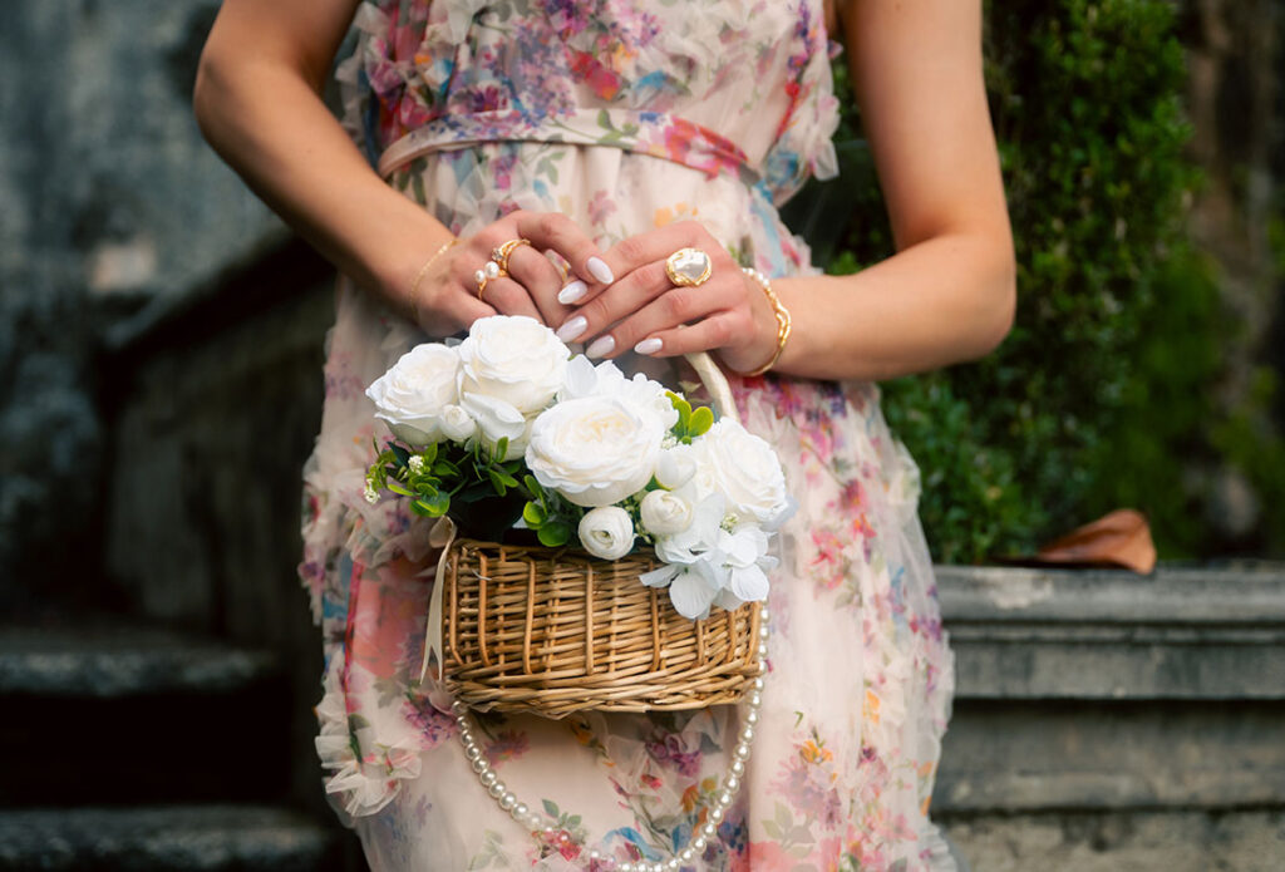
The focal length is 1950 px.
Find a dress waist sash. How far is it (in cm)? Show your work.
Pixel: (580, 132)
Edges: (389, 146), (744, 153)
Apparent size = sqrt((744 - 389)^2 + (153 - 146)^2) = 355 px
Actual size: about 25.9 cm
Distance from the camera = focal length * actual size / apparent size = 1950 * 25.9 / 355 = 142.3 cm
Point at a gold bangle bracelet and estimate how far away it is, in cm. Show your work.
Pixel: (779, 320)
Edges: (766, 276), (773, 365)
Apparent size = sqrt((773 - 766)^2 + (365 - 276)^2) = 89 px
Actual size: about 6.3 cm
Distance from the camera = focal length * actual size / apparent size = 1950 * 6.3 / 89 = 138.0 cm
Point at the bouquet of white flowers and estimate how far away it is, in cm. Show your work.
Pixel: (579, 462)
Edges: (370, 385), (771, 532)
Apparent size = sqrt((771 - 370)^2 + (532 - 385)^2) = 427 px
Actual size: about 25.8 cm
Distance from the camera = focal length * actual size / apparent size = 1950 * 25.8 / 427 = 117.8 cm
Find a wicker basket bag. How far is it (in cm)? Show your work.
Pixel: (582, 627)
Edges: (428, 630), (757, 627)
Apparent size = sqrt((757 - 428)^2 + (630 - 627)^2) = 329 px
Actual size: about 19.8 cm
Distance from the camera = focal length * actual size / apparent size = 1950 * 19.8 / 329 = 117.4 cm
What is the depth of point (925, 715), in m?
1.521
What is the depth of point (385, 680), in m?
1.345
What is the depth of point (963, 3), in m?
1.522
